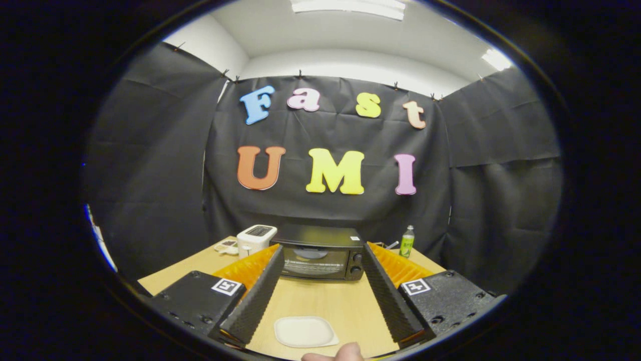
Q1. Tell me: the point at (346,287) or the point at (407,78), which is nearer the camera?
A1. The point at (346,287).

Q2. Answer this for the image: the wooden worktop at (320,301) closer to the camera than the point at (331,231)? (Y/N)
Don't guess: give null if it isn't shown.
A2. Y.

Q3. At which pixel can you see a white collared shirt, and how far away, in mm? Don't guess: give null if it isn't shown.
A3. null

